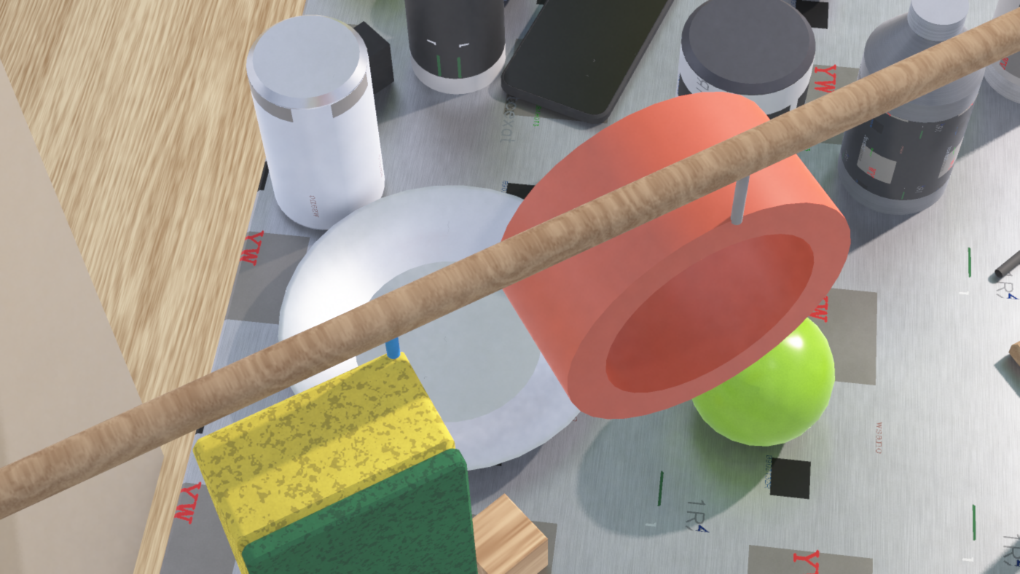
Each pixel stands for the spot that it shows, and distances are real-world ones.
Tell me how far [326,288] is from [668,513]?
0.232 m

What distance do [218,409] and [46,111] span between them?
1.878m

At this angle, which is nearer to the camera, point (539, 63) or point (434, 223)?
point (434, 223)

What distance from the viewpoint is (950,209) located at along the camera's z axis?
1015 mm

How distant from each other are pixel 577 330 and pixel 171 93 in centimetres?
179.3

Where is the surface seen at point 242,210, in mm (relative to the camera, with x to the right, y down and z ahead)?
(-330, -94, 2124)

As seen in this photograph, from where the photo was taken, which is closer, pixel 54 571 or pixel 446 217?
pixel 446 217

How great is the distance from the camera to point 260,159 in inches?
85.31

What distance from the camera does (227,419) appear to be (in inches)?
37.31

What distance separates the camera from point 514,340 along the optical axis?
3.172 feet

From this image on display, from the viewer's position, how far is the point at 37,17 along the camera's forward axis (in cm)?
230.1

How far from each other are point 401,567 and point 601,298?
0.322ft

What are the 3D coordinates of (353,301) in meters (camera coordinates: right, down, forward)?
(-0.089, 0.008, 0.980)

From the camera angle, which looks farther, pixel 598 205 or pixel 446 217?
pixel 446 217

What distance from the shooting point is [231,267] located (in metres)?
2.079

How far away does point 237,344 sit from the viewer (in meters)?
0.973

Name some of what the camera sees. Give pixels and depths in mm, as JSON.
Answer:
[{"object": "can", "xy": [316, 118], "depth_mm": 922}]

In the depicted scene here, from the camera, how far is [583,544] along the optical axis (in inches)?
35.58
